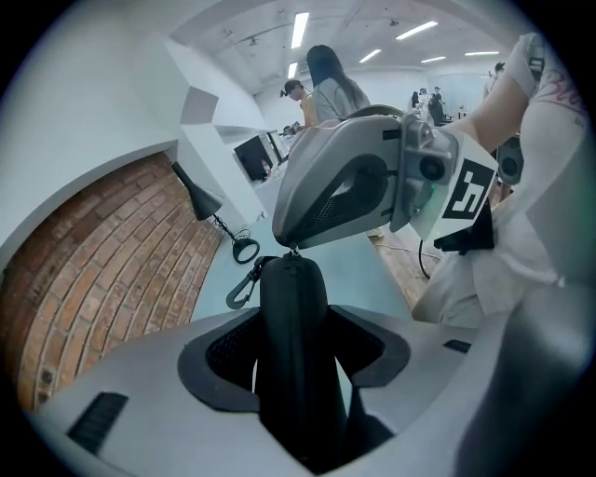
How far away does the point at (355, 270) sit from the point where this was shot, in mm? Answer: It's about 397 millimeters away.
is the point at (271, 242) further away than 1000 millimeters from cam Answer: No
Report the depth value at the point at (357, 288). Use mm. Answer: Close to 356 millimeters.
Is it the point at (264, 294) or the point at (208, 224) that's farther from the camera? Answer: The point at (208, 224), I'd say.
Find the distance between the point at (300, 222) and the camera. Use mm. Answer: 93 millimeters or so.
distance from camera to the point at (368, 328), in mm? Answer: The point at (368, 328) sits about 68 millimeters away.
What's the 3D distance the point at (355, 270) to the point at (368, 328), in mm? Answer: Looks like 359 millimeters.
